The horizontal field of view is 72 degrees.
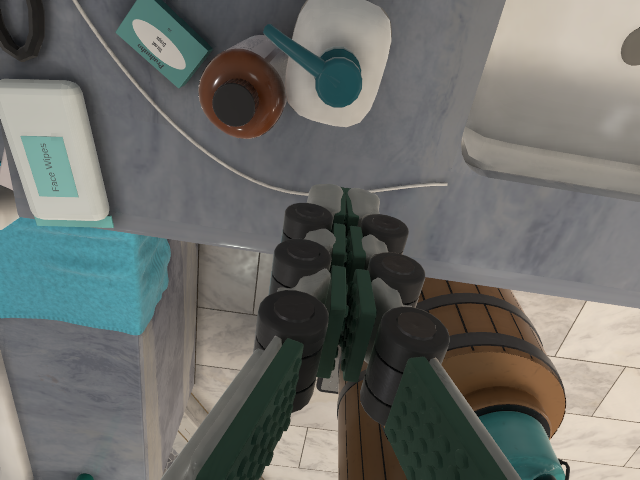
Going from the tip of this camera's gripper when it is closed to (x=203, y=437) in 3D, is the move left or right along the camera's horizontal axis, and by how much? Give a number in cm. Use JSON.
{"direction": "left", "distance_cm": 2.4}

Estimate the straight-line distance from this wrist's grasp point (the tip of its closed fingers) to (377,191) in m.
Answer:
0.377

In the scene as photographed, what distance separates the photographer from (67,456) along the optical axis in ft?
4.000

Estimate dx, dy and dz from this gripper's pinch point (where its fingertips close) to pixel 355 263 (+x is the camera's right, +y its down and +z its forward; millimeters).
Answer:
(3, 8, -31)

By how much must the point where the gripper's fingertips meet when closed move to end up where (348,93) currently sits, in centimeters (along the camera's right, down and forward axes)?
(0.9, -8.1, 9.8)

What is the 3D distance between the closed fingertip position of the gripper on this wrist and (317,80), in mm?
130

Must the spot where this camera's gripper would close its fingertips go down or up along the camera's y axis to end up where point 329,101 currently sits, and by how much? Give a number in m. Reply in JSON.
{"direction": "up", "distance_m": 0.077}

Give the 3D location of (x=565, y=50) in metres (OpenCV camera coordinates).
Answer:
(0.326, -0.251, 0.583)

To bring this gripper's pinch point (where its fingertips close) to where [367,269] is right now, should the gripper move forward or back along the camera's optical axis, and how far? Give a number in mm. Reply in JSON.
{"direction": "back", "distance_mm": 29}

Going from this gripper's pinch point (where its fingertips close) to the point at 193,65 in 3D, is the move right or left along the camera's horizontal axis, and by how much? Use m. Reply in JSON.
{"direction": "left", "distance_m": 0.132}

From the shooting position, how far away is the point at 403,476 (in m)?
1.014

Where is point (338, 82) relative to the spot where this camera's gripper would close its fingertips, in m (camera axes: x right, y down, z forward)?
(0.003, -0.086, 0.095)

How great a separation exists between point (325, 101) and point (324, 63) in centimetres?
2.0

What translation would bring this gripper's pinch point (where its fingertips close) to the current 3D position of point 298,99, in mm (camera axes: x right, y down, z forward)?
(-22, -97, 159)

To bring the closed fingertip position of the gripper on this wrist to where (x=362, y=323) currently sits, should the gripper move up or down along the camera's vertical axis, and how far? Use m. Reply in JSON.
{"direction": "down", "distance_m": 0.020}

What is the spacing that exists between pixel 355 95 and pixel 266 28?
60 millimetres

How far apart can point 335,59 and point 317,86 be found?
0.68 inches

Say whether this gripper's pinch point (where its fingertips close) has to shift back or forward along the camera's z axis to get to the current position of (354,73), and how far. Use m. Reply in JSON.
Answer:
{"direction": "forward", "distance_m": 0.093}

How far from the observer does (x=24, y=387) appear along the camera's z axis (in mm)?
1089

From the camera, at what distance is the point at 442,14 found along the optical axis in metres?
0.430
